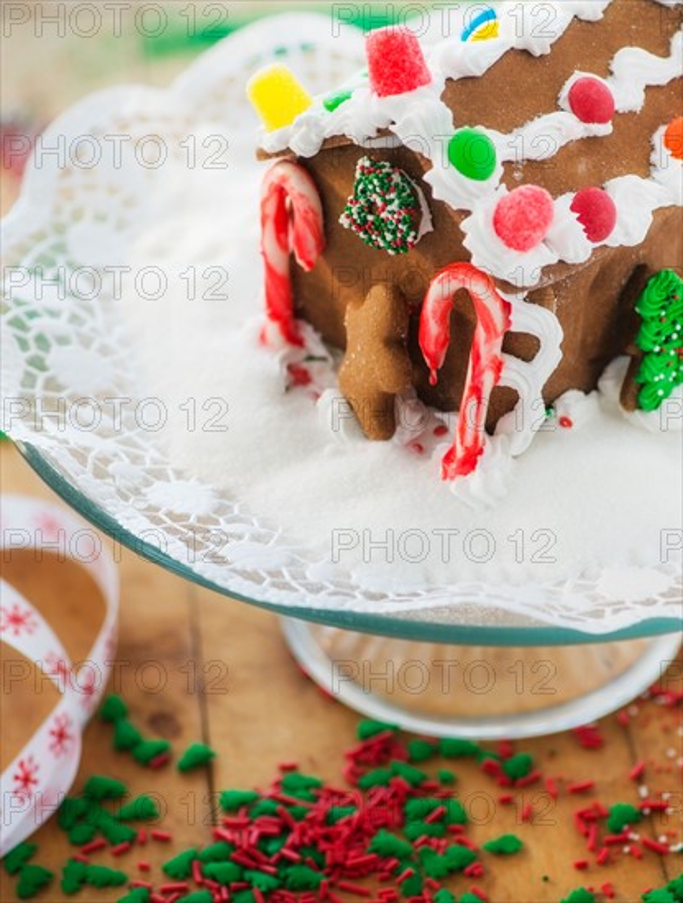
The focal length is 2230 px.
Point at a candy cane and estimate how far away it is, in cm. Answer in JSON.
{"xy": [478, 355], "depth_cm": 69.0}
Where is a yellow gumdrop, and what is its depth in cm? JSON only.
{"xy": [278, 96], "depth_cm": 71.6}
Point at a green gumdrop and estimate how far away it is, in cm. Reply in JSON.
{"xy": [472, 155], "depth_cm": 66.2}
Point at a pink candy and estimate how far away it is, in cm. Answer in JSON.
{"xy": [394, 61], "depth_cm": 67.0}
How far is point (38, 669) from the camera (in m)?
0.77
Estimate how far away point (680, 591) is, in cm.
67.3
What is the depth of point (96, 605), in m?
0.81
